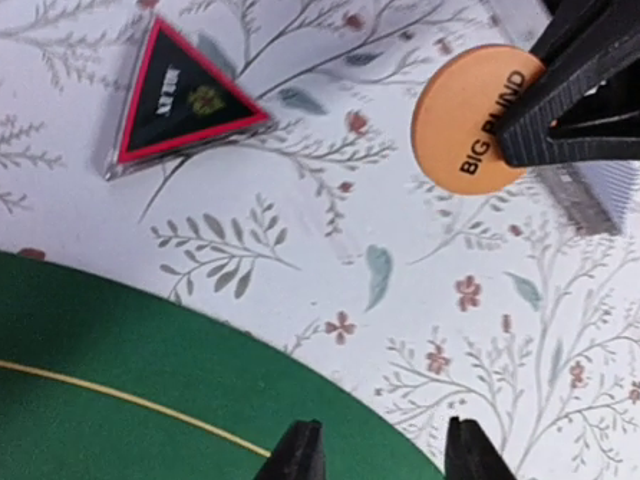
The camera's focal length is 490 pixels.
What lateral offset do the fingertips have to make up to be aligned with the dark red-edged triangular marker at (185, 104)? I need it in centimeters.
About 7.2 cm to the left.

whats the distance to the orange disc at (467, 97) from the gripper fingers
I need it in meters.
About 0.089 m straight-line.

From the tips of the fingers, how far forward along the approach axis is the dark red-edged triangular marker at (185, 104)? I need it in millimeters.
About 98 mm.

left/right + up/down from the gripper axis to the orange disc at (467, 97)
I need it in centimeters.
It's 2.2 cm to the right and 5.4 cm up in the gripper's frame.

